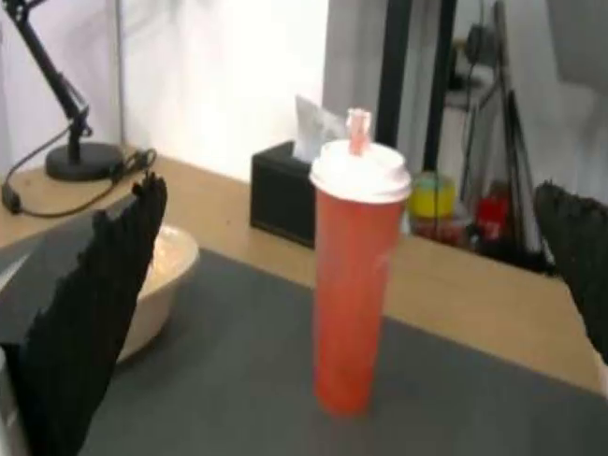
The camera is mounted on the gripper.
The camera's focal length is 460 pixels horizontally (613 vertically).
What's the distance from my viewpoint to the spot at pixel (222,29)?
about 91.6 cm

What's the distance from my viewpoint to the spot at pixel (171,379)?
about 46.6 cm

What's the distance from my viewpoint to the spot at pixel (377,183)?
about 36.3 cm

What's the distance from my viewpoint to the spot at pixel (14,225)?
about 70.6 cm

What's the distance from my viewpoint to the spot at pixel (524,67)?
about 256.2 cm

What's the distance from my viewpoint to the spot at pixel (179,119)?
about 101.6 cm

